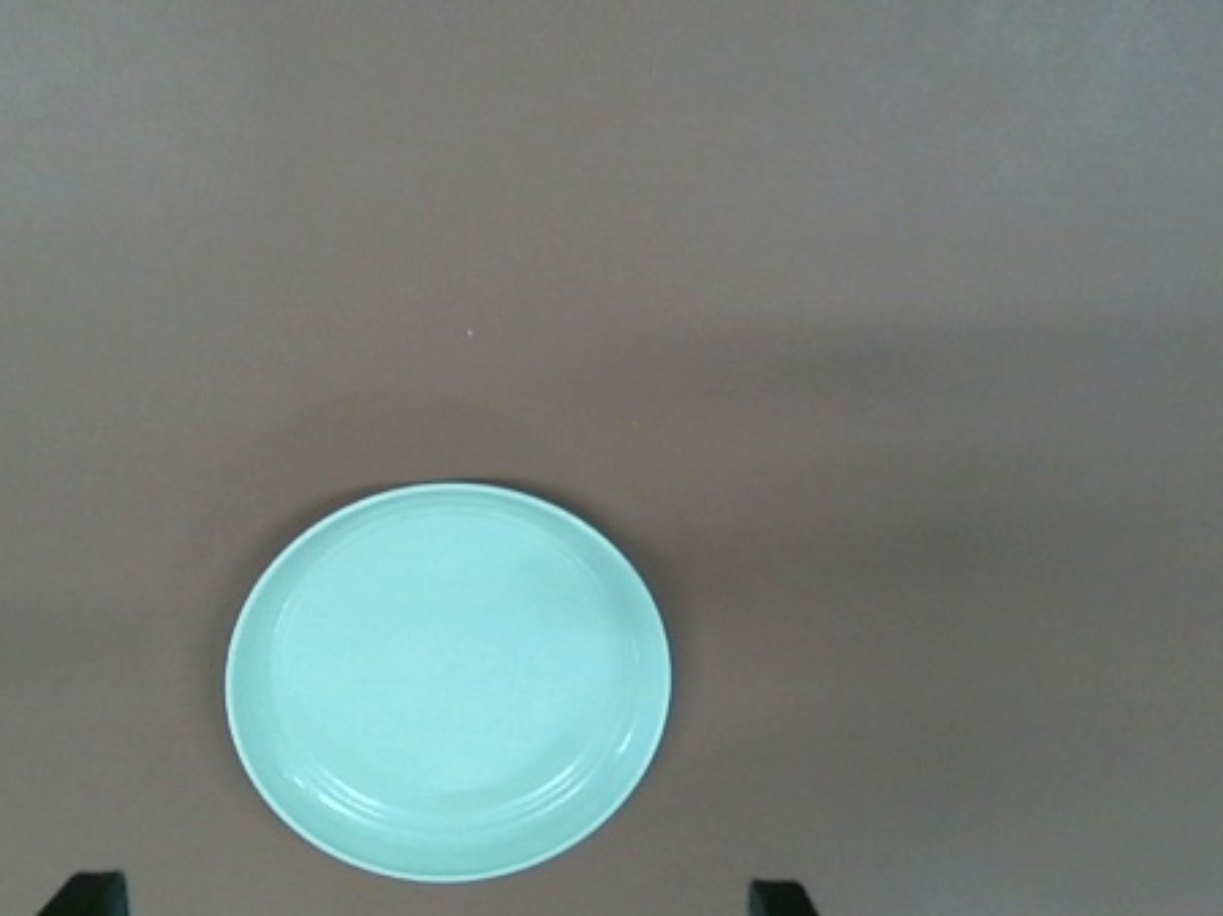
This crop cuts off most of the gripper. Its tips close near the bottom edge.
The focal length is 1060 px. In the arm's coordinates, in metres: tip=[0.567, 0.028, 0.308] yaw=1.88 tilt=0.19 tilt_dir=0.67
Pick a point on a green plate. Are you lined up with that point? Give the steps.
Green plate: pixel (447, 659)
Spot straight below the gripper: (436, 453)
Gap right in the picture: about 0.002 m
Gap up in the picture: about -0.097 m
Picture right, in the arm's axes = (cos(yaw), sin(yaw)) = (cos(1.88), sin(1.88)) = (-0.304, 0.953)
Picture up, in the arm's axes = (-sin(yaw), cos(yaw)) = (-0.953, -0.304)
Move = gap right * picture right + gap up * picture up = 0.002 * (-0.304, 0.953) + (-0.097) * (-0.953, -0.304) = (0.092, 0.031) m
Goal = tip + move = (0.567, 0.028) + (0.092, 0.031) = (0.659, 0.059) m
Length of the move = sqrt(0.092^2 + 0.031^2) = 0.097 m
Lined up (within 0.02 m)? 0.097 >= 0.02, so no
